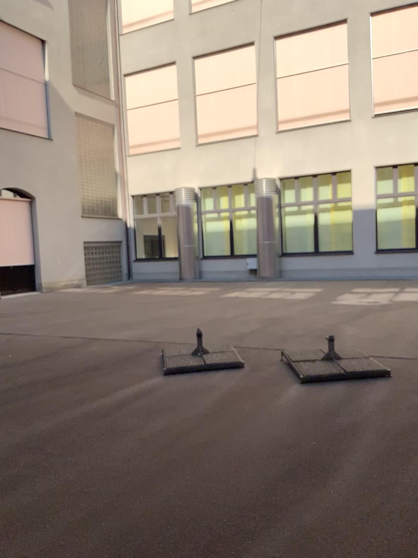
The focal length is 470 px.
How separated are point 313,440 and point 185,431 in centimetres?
94

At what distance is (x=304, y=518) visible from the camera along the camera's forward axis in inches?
93.3

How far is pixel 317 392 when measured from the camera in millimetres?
4172

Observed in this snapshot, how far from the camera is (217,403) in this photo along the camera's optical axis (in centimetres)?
406

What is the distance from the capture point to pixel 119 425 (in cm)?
371

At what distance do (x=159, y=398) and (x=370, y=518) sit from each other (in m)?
2.30

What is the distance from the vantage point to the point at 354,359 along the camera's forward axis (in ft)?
16.1

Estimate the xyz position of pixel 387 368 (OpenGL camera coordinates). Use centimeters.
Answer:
(175, -90, -464)

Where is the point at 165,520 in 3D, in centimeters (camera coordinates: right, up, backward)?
(-23, -125, -242)

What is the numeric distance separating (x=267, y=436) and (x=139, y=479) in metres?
0.98

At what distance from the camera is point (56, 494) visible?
273 cm

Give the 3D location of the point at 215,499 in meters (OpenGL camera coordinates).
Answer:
(0.03, -1.22, -2.59)

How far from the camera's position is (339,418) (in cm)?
359

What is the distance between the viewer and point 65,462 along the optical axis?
3.12 meters

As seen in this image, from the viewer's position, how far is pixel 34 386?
191 inches
